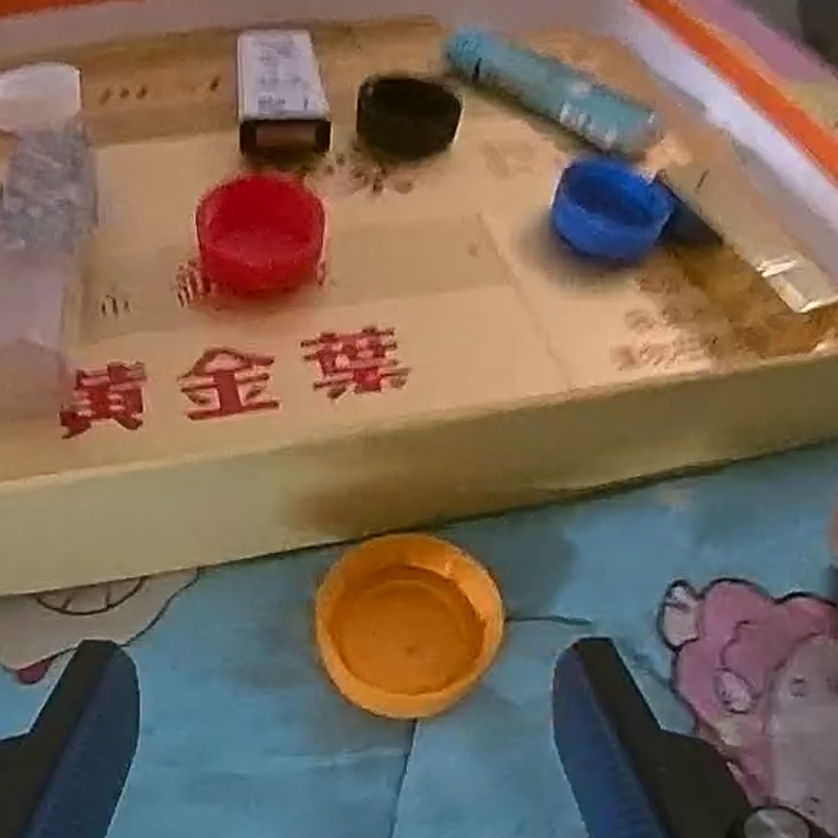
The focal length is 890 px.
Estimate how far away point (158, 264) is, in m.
0.210
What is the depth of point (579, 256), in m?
0.223
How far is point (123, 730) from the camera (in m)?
0.107
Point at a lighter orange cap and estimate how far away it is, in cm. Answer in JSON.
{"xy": [407, 625], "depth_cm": 14.8}
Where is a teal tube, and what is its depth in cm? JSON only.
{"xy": [552, 90], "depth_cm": 26.2}
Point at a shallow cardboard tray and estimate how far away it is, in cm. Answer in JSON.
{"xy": [335, 488], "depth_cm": 14.9}
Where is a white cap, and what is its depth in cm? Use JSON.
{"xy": [34, 93], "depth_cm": 24.5}
